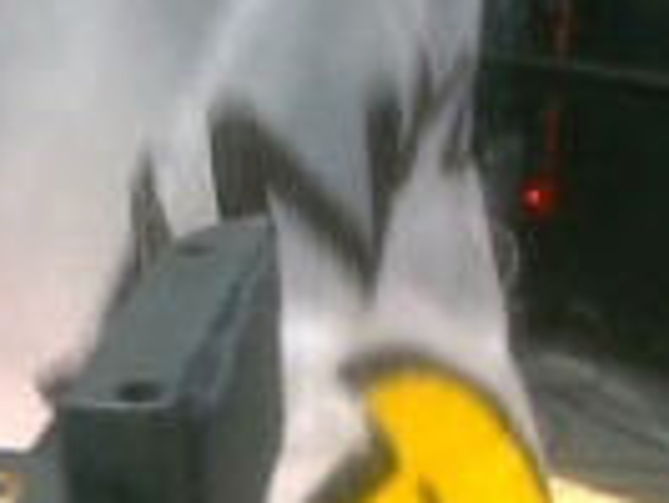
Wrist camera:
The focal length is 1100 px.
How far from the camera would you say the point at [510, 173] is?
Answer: 2.05 metres
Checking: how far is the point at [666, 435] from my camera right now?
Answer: 1.84 metres
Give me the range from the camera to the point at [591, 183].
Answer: 1.95 metres
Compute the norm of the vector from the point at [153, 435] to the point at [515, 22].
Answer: 2.03 metres
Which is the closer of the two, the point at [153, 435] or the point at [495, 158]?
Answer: the point at [153, 435]
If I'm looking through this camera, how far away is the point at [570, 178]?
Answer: 1.98 metres
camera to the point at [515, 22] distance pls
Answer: 2.03 metres
